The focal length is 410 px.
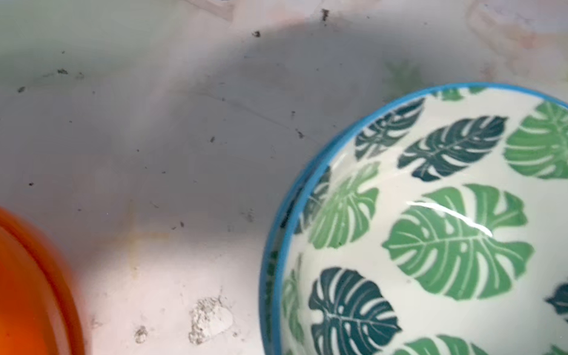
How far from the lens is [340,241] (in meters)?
0.164

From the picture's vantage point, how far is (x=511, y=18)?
8.06 inches

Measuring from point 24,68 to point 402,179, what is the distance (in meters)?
0.168

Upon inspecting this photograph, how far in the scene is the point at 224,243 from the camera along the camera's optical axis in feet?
0.597

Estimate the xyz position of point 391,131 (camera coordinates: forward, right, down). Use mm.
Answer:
(132, 30, -13)

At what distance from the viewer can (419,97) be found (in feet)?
0.410

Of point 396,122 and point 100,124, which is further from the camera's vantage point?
point 100,124

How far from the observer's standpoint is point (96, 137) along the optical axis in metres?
0.171

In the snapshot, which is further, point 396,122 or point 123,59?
point 123,59

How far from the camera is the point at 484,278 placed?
17.9 centimetres

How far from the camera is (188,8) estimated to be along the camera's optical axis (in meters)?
0.178

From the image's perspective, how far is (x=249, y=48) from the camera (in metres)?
0.183

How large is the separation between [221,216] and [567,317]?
12.8 centimetres

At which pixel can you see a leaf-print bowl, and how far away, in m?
(507, 282), 0.178 m

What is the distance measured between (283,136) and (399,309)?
0.079 meters

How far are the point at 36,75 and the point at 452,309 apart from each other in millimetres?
198

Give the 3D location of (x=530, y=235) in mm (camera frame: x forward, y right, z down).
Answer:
(172, 86, 19)
